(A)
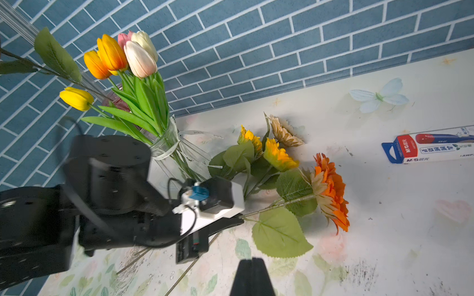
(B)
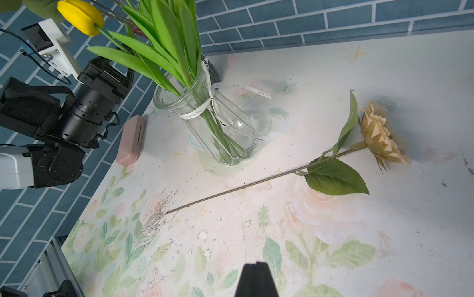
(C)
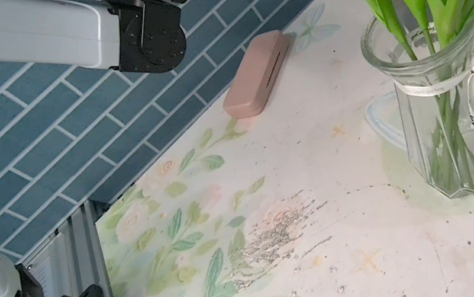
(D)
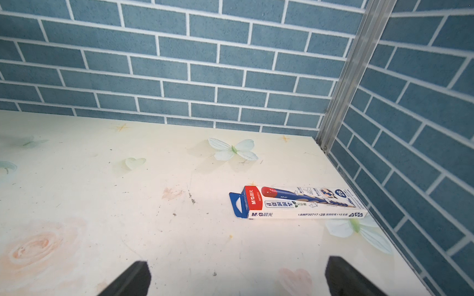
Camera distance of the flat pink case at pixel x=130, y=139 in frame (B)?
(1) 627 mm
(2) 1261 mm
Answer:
(1)
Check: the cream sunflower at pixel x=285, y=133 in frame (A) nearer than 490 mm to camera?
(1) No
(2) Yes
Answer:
(2)
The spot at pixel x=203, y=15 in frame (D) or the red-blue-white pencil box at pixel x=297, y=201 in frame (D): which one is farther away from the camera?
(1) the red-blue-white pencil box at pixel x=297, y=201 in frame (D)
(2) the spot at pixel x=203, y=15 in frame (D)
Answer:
(2)
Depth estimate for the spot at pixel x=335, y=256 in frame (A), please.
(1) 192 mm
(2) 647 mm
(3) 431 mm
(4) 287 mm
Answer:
(4)
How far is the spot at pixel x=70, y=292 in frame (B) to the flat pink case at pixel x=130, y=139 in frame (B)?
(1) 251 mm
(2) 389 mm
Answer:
(2)
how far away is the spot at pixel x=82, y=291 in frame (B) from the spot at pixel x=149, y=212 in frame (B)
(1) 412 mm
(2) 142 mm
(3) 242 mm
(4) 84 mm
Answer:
(3)
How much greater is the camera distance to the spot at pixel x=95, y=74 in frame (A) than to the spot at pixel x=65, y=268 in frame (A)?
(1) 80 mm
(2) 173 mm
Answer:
(2)
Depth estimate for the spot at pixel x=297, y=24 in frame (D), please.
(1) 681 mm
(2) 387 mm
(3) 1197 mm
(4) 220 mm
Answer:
(2)
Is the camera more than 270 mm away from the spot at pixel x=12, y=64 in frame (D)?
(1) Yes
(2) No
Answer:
(1)
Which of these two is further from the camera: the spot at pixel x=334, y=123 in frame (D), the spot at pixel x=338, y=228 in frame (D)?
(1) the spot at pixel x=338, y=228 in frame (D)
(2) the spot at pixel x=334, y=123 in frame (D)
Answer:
(2)
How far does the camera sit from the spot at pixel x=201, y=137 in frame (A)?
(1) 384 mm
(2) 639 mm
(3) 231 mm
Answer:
(2)
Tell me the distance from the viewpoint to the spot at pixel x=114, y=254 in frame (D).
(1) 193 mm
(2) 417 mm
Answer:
(1)
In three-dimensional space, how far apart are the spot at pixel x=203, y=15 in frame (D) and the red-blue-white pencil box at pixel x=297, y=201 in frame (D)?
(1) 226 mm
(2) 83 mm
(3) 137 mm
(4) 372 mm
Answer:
(4)
